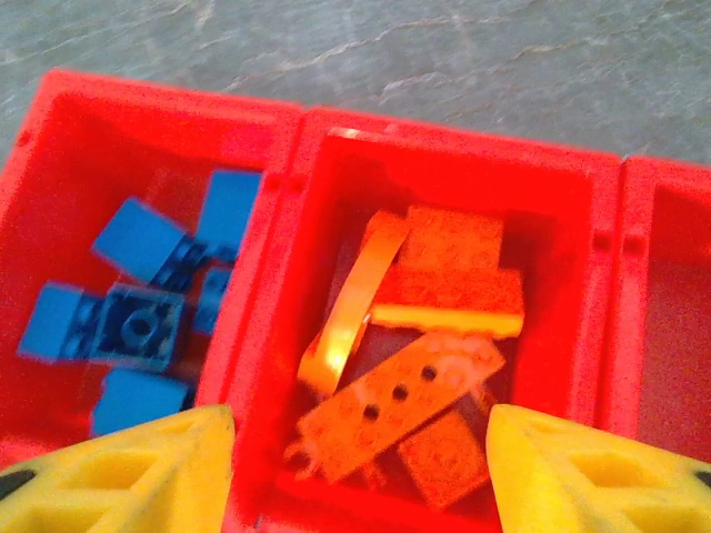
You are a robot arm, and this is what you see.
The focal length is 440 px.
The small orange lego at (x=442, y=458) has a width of 3 centimeters.
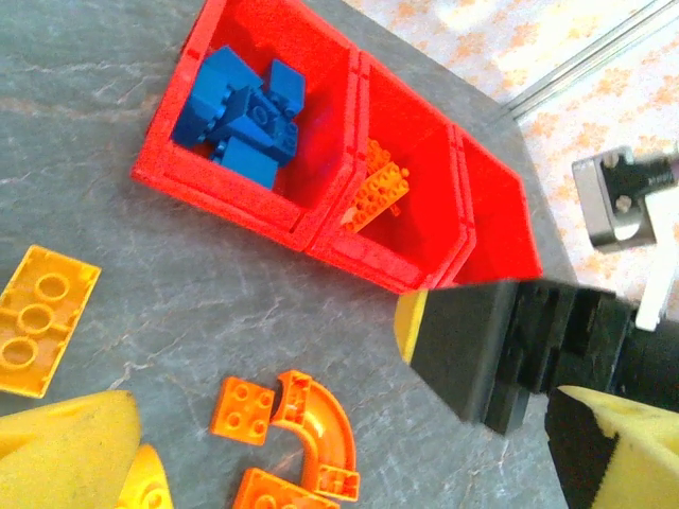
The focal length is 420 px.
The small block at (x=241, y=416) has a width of 3 centimeters.
